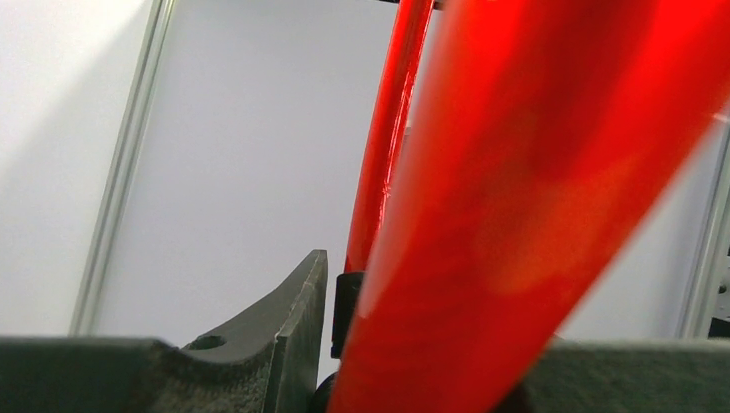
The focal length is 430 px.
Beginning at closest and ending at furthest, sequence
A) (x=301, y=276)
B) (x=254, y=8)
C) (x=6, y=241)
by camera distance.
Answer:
(x=301, y=276) < (x=6, y=241) < (x=254, y=8)

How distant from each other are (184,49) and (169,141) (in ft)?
0.571

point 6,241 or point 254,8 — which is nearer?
point 6,241

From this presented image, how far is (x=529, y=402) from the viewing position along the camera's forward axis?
0.033 meters

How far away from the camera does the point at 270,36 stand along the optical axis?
776mm

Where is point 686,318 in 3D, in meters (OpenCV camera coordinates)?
(0.509, 0.177, 0.674)

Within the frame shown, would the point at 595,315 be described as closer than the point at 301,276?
No

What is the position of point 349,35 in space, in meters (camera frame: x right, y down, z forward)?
(-0.027, -0.303, 0.758)

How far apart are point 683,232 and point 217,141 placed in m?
0.804

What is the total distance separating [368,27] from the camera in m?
0.753

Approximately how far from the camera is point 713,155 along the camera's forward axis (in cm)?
67.1

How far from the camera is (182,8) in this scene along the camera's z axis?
31.47 inches

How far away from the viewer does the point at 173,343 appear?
802 mm

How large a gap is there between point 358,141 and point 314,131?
81 millimetres

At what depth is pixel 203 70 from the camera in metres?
0.792

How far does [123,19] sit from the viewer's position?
73.3cm

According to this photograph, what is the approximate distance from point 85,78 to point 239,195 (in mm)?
308

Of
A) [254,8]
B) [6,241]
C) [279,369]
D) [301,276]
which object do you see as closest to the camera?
[279,369]

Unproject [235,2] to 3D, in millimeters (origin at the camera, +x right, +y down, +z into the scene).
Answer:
(-239, -376, 786)

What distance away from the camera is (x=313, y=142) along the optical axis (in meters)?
0.766

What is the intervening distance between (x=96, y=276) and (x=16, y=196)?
239 millimetres

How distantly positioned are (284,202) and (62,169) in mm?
362

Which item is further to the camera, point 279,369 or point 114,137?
point 114,137
